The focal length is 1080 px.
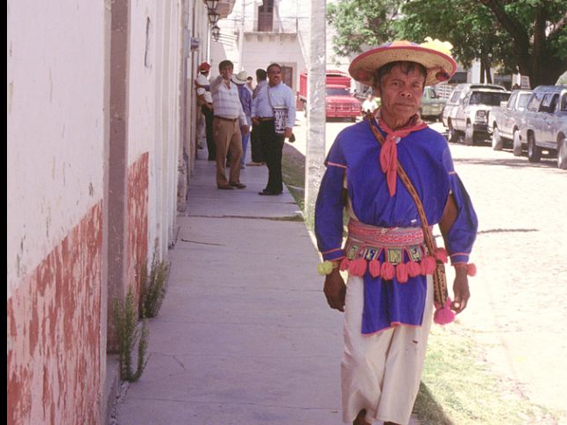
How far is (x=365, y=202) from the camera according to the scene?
14.6 feet

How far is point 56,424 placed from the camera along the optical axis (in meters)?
3.41

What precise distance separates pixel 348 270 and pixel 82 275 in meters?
1.19

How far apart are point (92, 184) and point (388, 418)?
1.57m

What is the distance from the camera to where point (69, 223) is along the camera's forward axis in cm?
348

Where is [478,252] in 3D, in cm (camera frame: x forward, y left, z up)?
(1179, -213, -44)

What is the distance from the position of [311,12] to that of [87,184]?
944 cm

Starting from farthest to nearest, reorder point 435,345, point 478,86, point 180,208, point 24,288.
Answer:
point 478,86 → point 180,208 → point 435,345 → point 24,288

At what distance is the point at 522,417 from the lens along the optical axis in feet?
18.8

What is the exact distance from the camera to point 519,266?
10.9 meters

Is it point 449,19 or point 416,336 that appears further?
point 449,19

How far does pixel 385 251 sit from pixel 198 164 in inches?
680

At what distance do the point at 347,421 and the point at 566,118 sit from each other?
20.9 meters

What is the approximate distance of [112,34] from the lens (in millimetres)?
5889

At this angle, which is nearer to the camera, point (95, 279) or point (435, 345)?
point (95, 279)

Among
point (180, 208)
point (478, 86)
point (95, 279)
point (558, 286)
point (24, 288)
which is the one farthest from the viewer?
point (478, 86)

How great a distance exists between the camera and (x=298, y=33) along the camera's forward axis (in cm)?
6318

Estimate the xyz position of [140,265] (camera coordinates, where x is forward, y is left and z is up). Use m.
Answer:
(7.25, 0.95, -0.36)

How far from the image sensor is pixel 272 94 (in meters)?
15.3

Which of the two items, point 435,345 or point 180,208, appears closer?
point 435,345

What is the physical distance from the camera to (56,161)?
124 inches

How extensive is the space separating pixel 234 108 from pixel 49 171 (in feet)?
41.2

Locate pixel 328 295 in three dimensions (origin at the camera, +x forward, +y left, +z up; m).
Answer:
(4.68, -0.19, -0.36)
